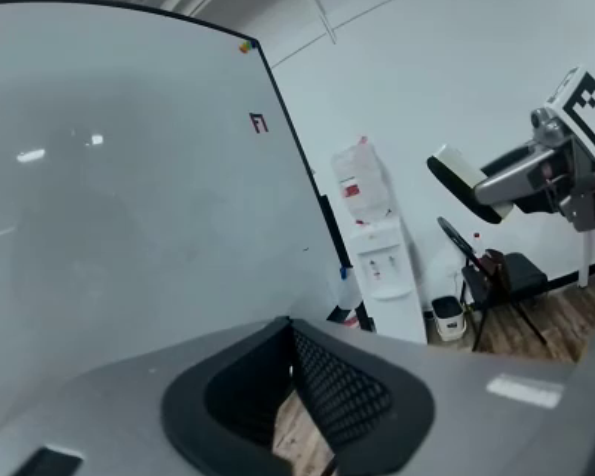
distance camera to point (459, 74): 96.8 centimetres
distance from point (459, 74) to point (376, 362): 162.9 centimetres
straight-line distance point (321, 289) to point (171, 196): 45.2 centimetres
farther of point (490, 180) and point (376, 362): point (490, 180)
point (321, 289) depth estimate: 62.5 centimetres
